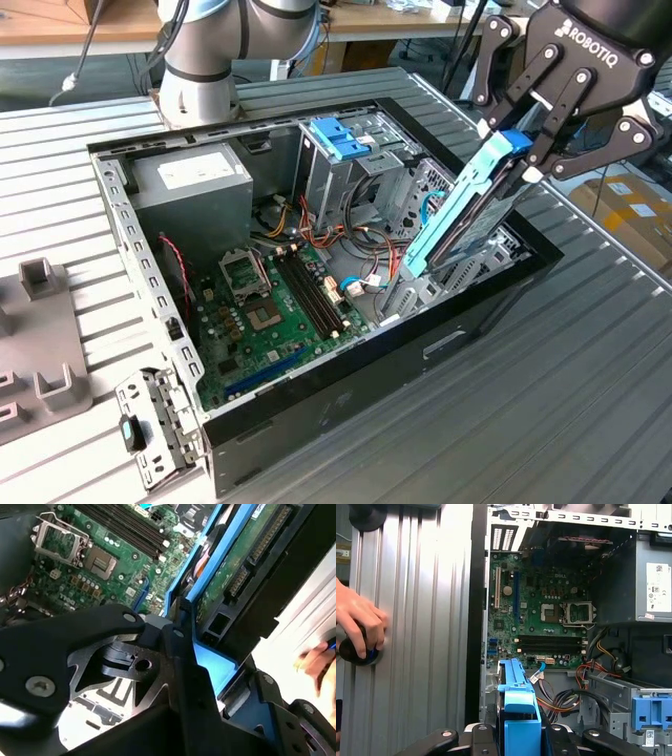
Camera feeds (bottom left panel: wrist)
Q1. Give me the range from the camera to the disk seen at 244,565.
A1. ~0.119 m

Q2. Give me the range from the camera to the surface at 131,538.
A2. ~0.422 m

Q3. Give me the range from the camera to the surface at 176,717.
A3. ~0.077 m

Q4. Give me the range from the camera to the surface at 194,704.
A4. ~0.081 m

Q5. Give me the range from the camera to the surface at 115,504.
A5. ~0.405 m

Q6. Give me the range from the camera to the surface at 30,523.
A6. ~0.407 m

